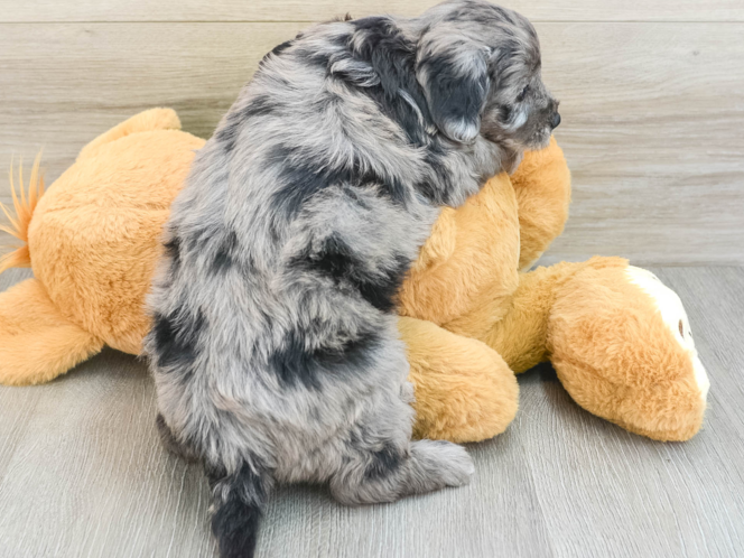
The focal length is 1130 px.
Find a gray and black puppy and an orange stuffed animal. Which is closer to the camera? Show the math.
Gray and black puppy: pixel (328, 254), depth ≈ 60.2 cm
Orange stuffed animal: pixel (437, 294), depth ≈ 66.9 cm
Depths: 60.2 < 66.9
Closer to the camera: gray and black puppy
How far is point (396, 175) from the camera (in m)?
0.615
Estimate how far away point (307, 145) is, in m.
0.603
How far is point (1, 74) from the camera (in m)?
0.805
